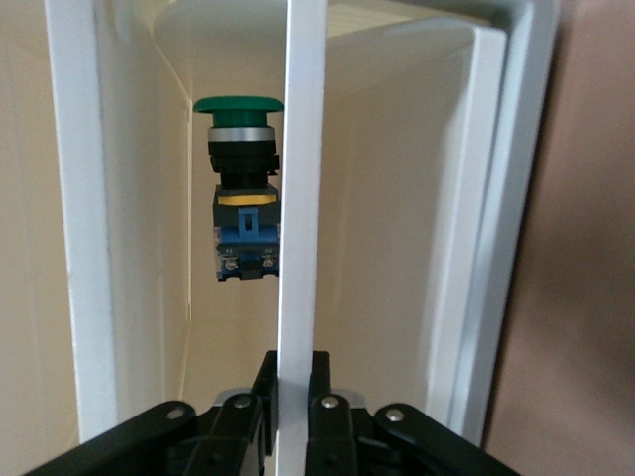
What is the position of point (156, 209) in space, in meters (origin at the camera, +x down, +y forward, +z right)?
(-0.017, 0.198, -0.085)

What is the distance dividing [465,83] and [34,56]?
0.727 feet

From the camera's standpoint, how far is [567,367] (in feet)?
0.43

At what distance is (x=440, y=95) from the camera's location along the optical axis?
0.16 meters

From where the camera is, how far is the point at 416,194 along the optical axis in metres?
0.19

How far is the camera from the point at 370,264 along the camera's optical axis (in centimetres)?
25.1

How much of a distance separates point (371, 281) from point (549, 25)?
0.527 feet

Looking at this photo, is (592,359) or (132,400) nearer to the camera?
(592,359)

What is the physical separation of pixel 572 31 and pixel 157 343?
0.23 metres

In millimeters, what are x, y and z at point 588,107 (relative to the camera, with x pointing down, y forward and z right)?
(-44, 126, 89)

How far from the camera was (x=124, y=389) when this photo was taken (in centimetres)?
14.0

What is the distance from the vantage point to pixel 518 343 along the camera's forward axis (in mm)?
151

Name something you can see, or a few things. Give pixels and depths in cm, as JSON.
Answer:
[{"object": "drawer", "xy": [301, 198], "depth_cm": 12.0}, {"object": "green-capped button", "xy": [238, 104], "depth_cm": 14.9}]

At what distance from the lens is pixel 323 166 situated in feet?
1.04

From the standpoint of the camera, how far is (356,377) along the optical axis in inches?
10.90

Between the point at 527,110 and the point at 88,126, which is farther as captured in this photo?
the point at 527,110

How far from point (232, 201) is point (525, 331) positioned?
12.6cm

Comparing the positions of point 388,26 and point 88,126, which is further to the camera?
point 388,26
